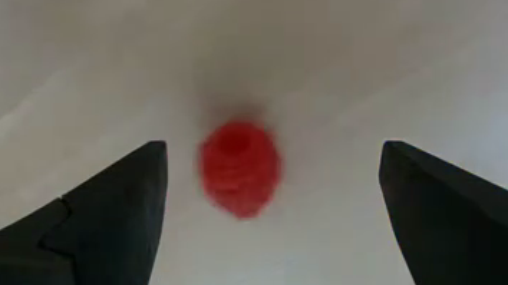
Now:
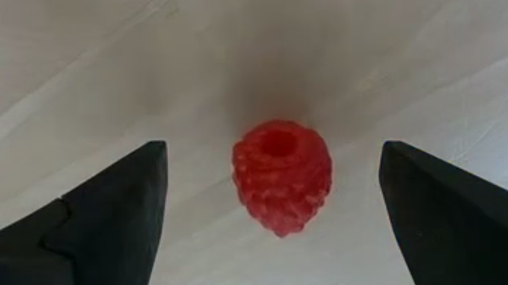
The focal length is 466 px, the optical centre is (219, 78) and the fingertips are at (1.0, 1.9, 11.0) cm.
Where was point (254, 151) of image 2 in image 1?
[213, 150]
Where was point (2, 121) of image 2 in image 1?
out of view
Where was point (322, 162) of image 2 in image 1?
[273, 158]
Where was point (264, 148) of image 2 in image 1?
[221, 147]
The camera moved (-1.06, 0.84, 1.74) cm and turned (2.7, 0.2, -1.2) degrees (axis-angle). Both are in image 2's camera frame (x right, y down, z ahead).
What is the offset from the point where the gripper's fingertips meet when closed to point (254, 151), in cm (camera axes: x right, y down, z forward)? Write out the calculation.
In image 1: (213, 150)
Lens distortion: small
With the camera's turn undone = (213, 150) rotated by (-2.7, -0.2, 1.2) degrees = (210, 173)
Disparity in x = 210 - 254 = -44 px
Pixels from centre = 210 - 219 = -9 px
Depth = (focal length * move right - pixels from centre * move ahead) / disparity = (466 * (-1.06) - (-9) * 1.74) / (-44) = (-493.96 - (-15.66)) / (-44) = -478.3 / (-44) = 10.9 cm
Right of the camera = (x - centre x) * depth / focal length = (254 - 219) * 10.9 / 466 = 0.8 cm
Down from the camera = (y - centre y) * depth / focal length = (151 - 78) * 10.9 / 466 = 1.7 cm
From the fingertips = (right, down, depth) - fingertips = (0.8, 1.7, 10.9) - (1.0, 1.9, 11.0) = (-0.2, -0.2, -0.1) cm
Is that point where the fingertips would close? yes
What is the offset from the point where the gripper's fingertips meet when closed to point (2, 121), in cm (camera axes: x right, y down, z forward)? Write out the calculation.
In image 1: out of view, so can't triangulate
Depth by eye: about 11.9 cm
Right of the camera = (x - centre x) * depth / focal length = (2 - 219) * 11.9 / 466 = -5.5 cm
Down from the camera = (y - centre y) * depth / focal length = (121 - 78) * 11.9 / 466 = 1.1 cm
From the fingertips = (right, down, depth) - fingertips = (-5.5, 1.1, 11.9) - (1.0, 1.9, 11.0) = (-6.5, -0.8, 0.9) cm
Is that point where the fingertips would close? no
